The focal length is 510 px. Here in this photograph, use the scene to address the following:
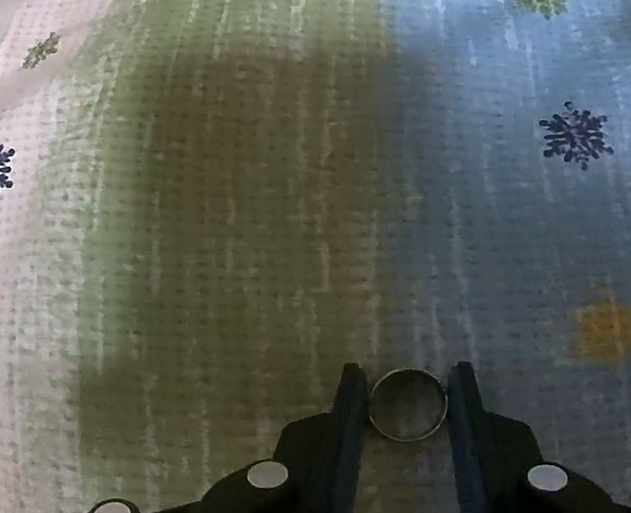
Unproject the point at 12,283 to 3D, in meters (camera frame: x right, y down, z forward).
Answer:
(-0.092, 0.008, 0.135)

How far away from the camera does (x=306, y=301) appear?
0.13 meters

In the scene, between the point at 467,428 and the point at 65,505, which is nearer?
the point at 467,428

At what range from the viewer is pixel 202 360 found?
0.12 m

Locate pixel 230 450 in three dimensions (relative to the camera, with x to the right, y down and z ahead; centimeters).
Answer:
(-2.2, 4.6, 11.8)

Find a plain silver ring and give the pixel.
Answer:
[407,415]

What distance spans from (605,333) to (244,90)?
12.3 centimetres

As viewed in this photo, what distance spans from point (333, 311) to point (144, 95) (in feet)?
0.29

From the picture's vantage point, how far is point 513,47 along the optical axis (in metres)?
0.14

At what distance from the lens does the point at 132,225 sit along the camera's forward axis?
13.7 cm

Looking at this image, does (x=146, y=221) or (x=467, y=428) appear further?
(x=146, y=221)

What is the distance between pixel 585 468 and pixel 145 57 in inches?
6.99

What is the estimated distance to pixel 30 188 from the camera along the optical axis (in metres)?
0.14

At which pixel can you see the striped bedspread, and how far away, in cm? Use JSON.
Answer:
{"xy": [247, 108], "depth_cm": 14.5}

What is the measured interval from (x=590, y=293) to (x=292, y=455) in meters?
0.09

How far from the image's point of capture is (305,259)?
0.13 meters

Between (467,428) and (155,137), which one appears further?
(155,137)

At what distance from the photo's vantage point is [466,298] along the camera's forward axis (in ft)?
0.41

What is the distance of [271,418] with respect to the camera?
12.0cm
